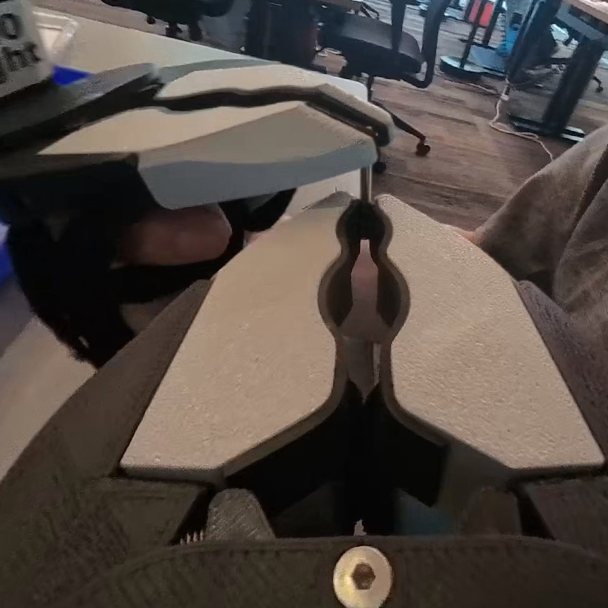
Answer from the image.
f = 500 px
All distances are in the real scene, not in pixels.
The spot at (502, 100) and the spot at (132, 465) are 3.66 meters apart.
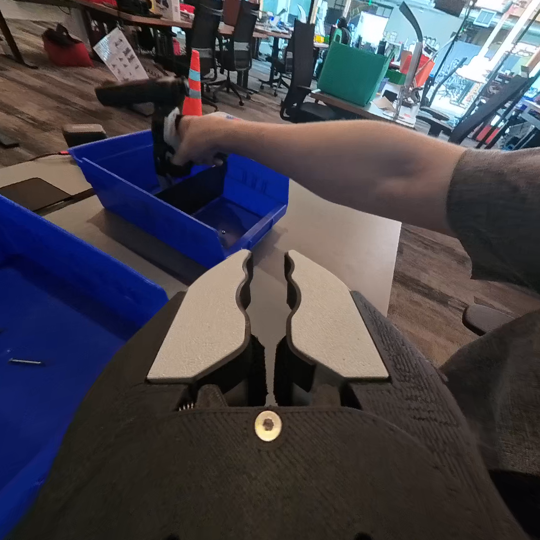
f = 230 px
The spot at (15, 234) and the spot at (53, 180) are 0.23 meters apart.
